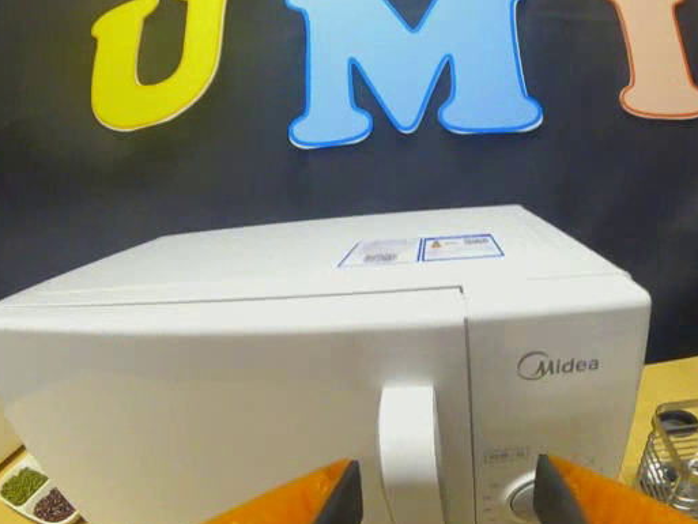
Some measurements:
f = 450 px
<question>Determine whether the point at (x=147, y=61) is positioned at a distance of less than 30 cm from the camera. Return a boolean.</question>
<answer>False</answer>
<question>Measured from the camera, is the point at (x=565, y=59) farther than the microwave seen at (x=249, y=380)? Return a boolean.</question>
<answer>True</answer>
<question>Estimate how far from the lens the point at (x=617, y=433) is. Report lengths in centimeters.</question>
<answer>13.8</answer>
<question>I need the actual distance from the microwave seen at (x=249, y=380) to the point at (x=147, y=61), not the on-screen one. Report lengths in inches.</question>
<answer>27.3</answer>
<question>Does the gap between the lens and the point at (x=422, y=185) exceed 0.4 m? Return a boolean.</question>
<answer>True</answer>
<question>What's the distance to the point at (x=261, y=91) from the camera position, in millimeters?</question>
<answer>597</answer>
